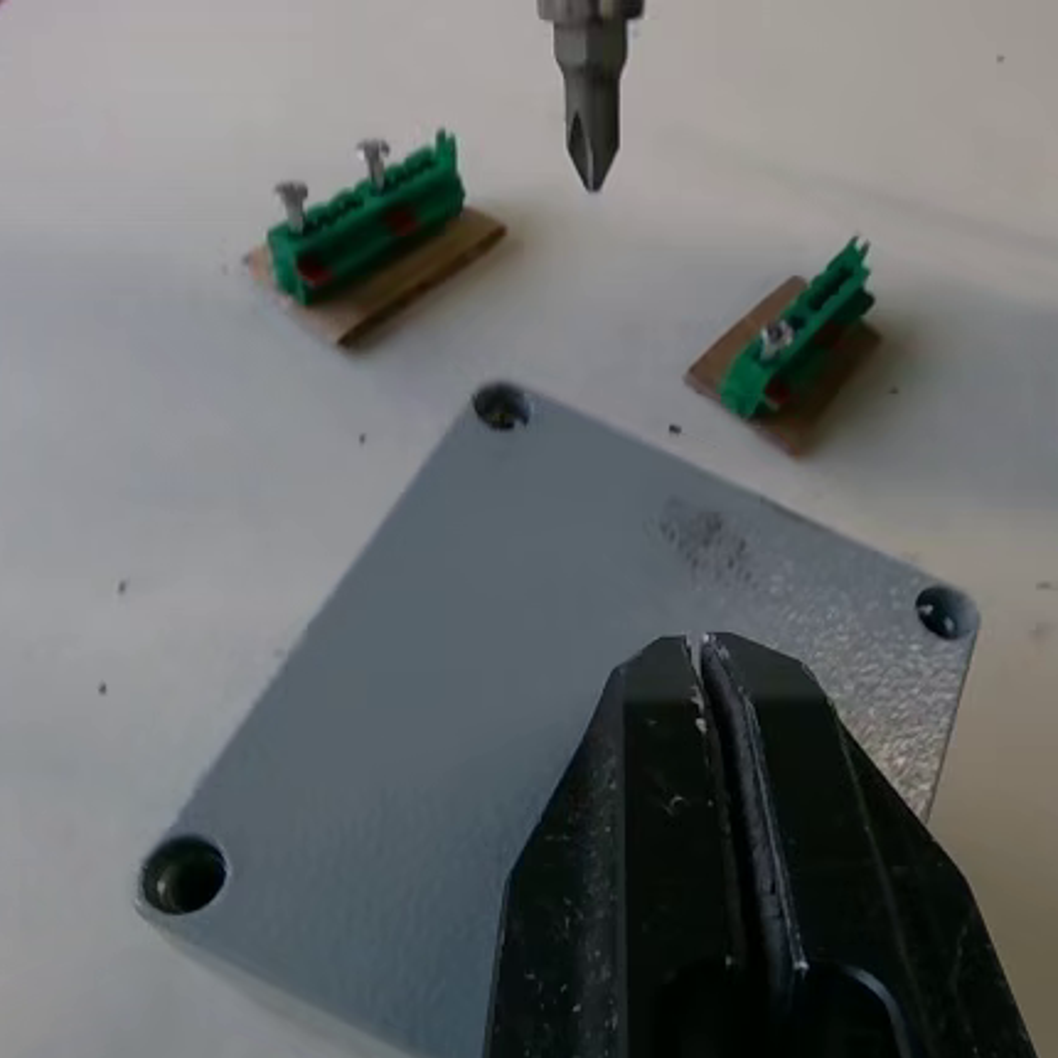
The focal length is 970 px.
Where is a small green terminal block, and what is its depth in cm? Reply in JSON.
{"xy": [781, 362], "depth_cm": 19.4}
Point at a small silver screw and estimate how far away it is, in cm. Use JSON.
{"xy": [289, 190], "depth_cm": 18.2}
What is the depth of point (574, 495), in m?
0.123
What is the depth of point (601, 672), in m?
0.104
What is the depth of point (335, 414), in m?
0.190
